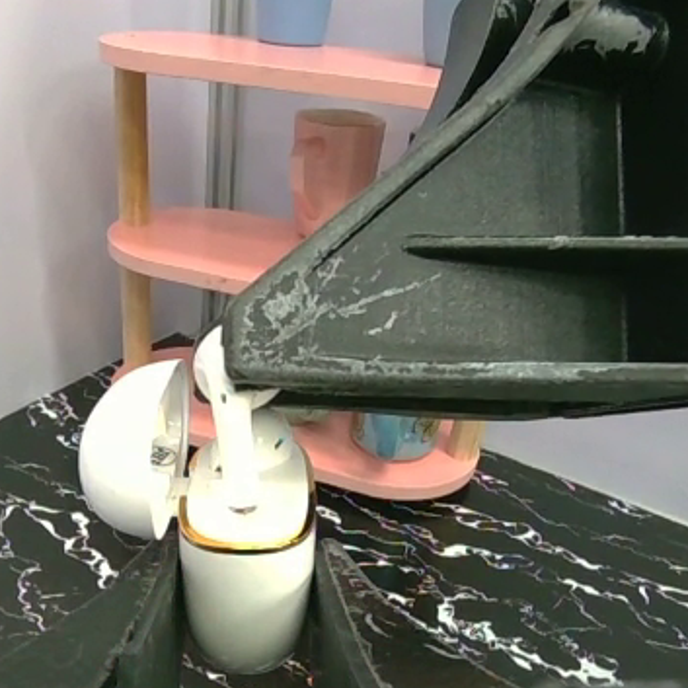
Q: how far are the fingertips from the white earbud located at (x=232, y=404)?
1) 14.6 centimetres
2) 27.6 centimetres
3) 7.7 centimetres
4) 4.1 centimetres
Answer: 4)
